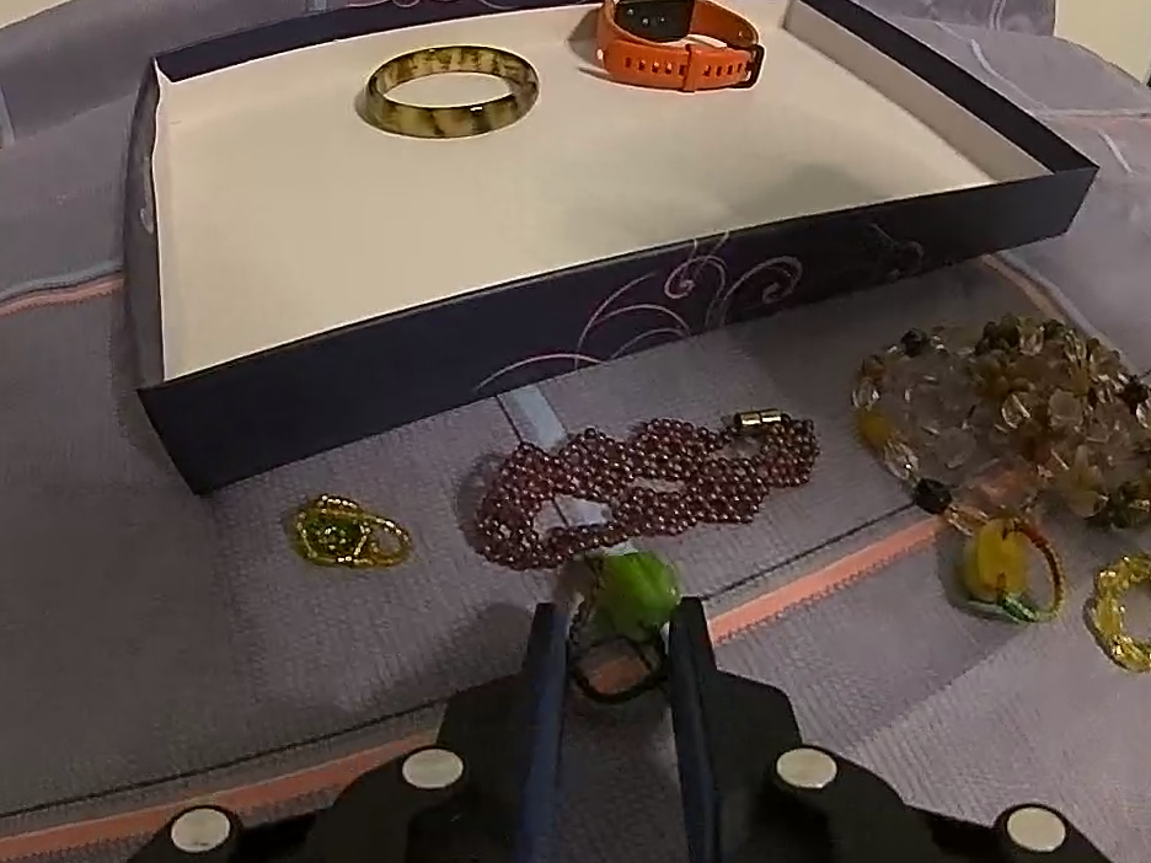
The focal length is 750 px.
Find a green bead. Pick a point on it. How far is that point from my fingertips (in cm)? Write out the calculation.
Where the fingertips would meet: at (609, 637), depth ≈ 13.1 cm
Green bead: at (640, 593), depth ≈ 12.7 cm
Ahead = object depth − fingertip depth = 12.7 − 13.1 = -0.4 cm
Right of the fingertips ≈ 0.5 cm
Down from the fingertips ≈ -0.9 cm
Straight-line distance = √(ahead² + right² + down²) = √((-0.4)² + 0.5² + (-0.9)²) = 1.1 cm
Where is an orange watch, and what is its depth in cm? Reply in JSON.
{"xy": [653, 54], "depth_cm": 25.7}
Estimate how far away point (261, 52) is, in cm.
23.7
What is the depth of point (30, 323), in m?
0.166
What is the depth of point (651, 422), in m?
0.165
